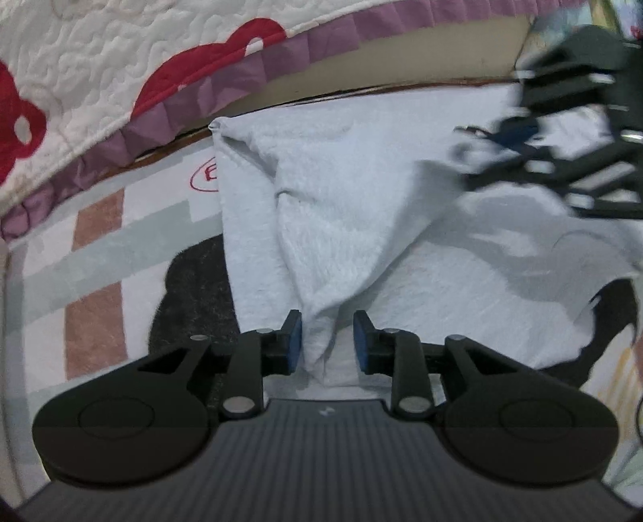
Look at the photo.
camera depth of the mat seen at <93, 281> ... 21.2 centimeters.
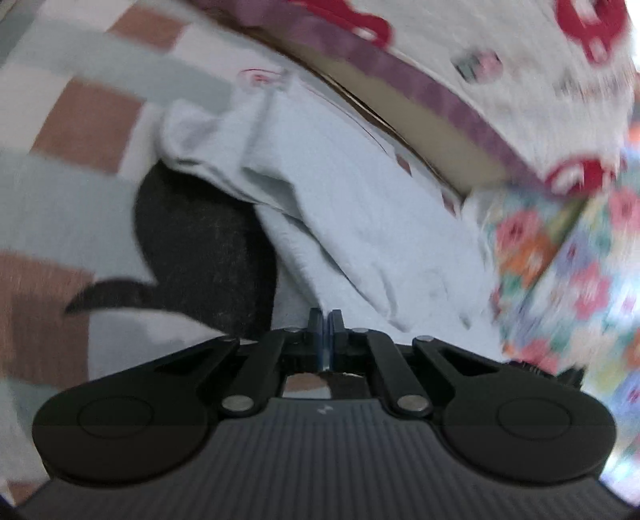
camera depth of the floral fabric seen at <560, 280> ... 69.2 centimeters.
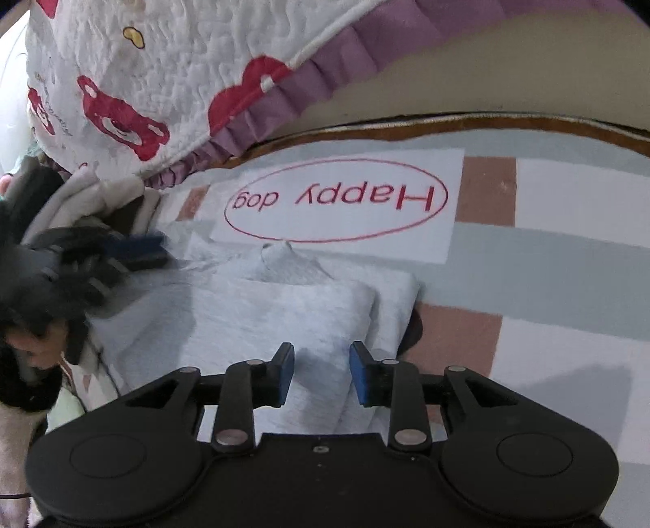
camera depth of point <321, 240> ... 26.4 centimeters.
